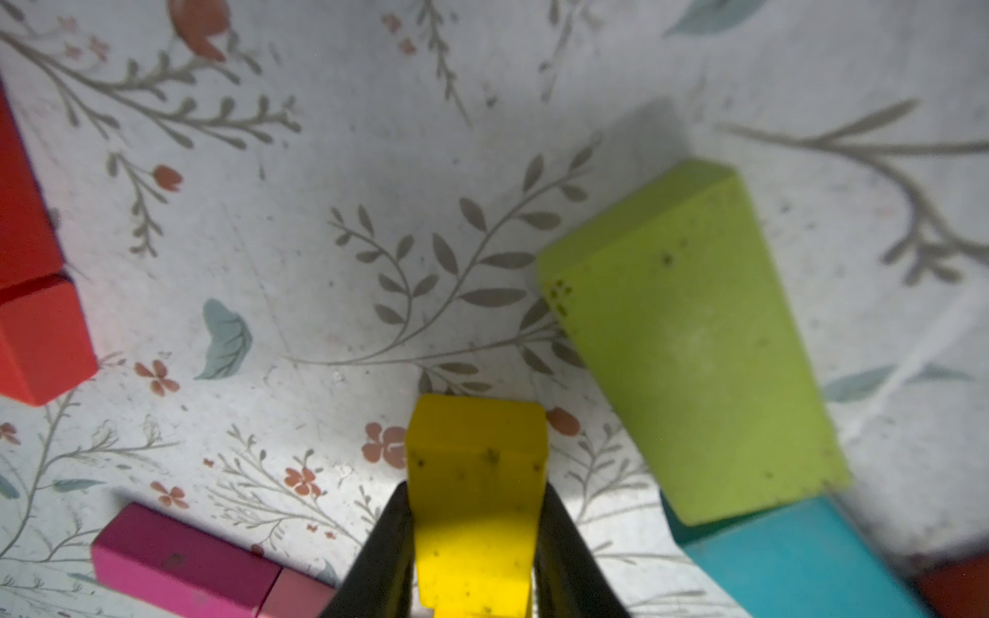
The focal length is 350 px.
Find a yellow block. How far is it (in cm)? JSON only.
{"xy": [475, 443], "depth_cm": 7.3}
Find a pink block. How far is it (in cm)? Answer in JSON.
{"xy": [159, 561], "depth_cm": 11.9}
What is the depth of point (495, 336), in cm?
7.5
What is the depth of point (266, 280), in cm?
7.8
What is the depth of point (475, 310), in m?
0.07
